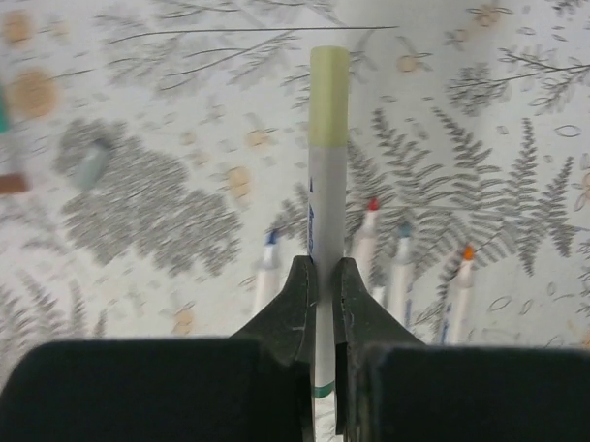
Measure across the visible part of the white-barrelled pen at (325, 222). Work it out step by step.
Actual size ≈ 1.2 cm
Opposite edges: (308, 222), (344, 222)
Size in the image = 344 - 308 = 36 px
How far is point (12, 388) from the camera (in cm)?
3.3
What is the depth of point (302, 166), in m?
0.23
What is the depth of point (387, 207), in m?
0.22
